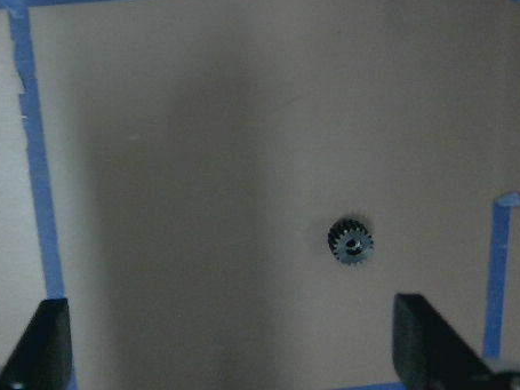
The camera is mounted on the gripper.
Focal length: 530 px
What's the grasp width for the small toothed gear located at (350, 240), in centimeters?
About 2.2 centimeters, judging by the image.

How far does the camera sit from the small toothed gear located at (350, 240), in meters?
Close to 0.281 meters.

